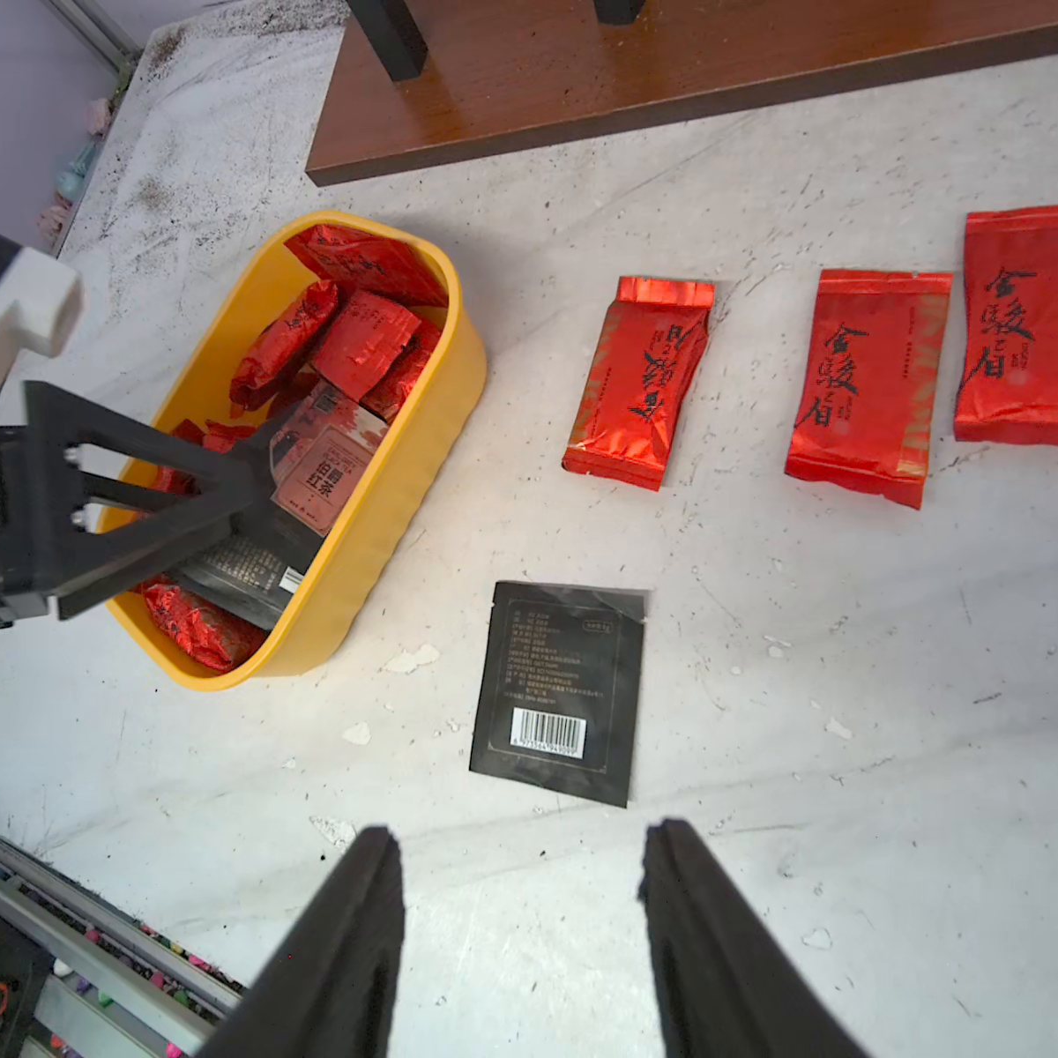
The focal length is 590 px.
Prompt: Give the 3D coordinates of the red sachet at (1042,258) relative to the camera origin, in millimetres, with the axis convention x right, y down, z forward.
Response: (225, -103, 254)

